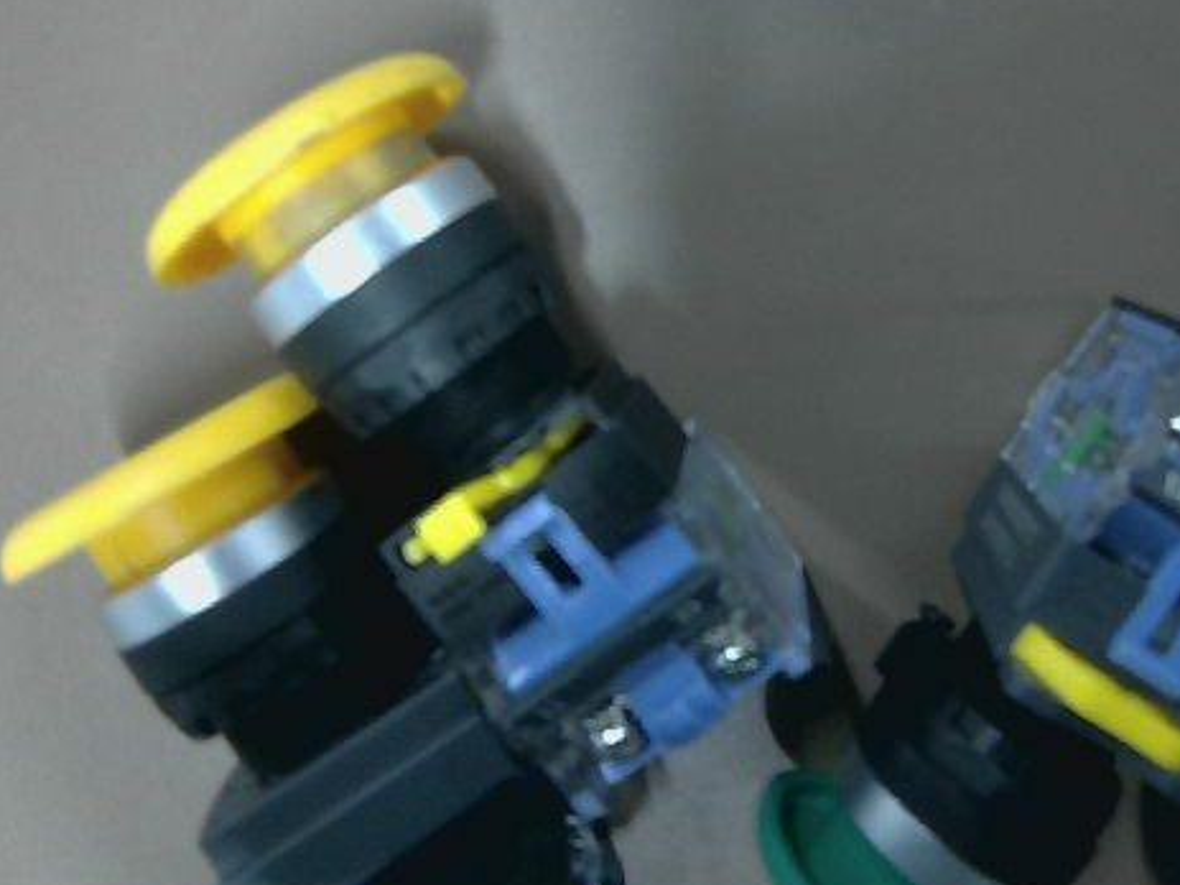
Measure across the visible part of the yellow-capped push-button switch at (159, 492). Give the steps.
Physical size ≈ 1.3 cm
Endpoints: (137, 452), (193, 550)
Size in pixels = sqrt((193 - 137)^2 + (550 - 452)^2) = 113 px
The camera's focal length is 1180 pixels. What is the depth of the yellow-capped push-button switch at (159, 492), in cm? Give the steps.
Distance from the camera = focal length * physical size / size in pixels = 1180 * 1.3 / 113 = 13.6 cm
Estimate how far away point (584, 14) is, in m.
0.155
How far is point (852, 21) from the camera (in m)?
0.154
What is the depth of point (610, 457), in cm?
12.8
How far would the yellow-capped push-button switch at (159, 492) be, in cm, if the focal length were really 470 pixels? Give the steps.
Distance from the camera = focal length * physical size / size in pixels = 470 * 1.3 / 113 = 5.4 cm
